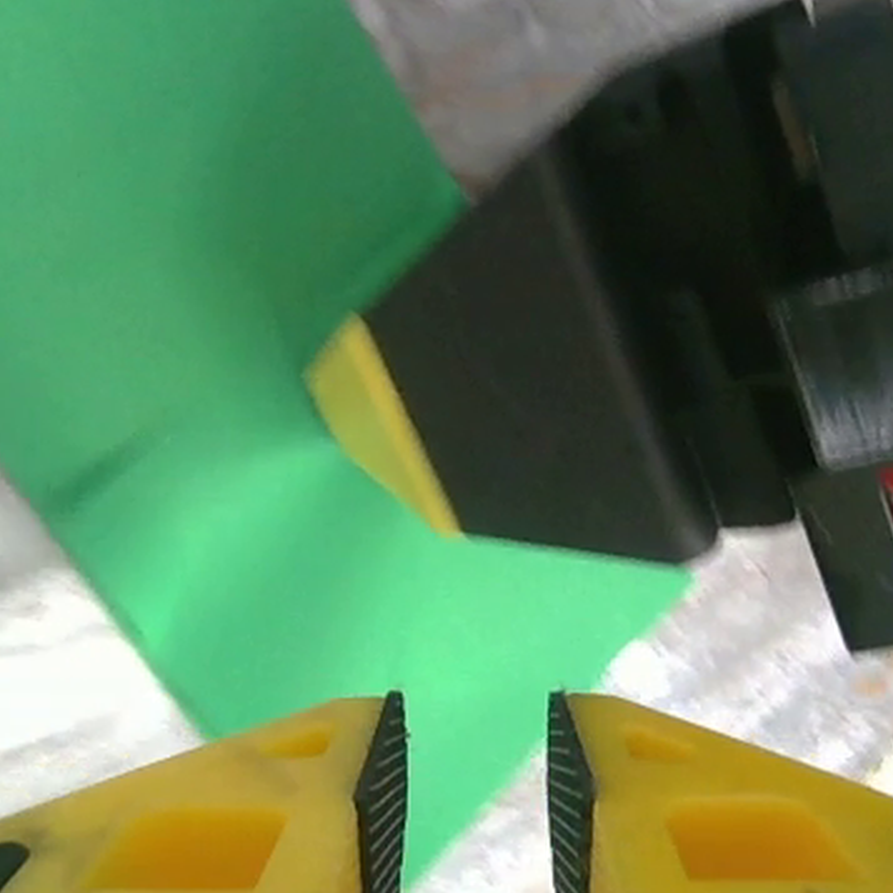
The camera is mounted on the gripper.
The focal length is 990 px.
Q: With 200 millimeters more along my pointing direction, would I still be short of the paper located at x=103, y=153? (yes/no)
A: no
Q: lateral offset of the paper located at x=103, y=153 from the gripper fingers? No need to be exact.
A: Just about 6 centimeters left.
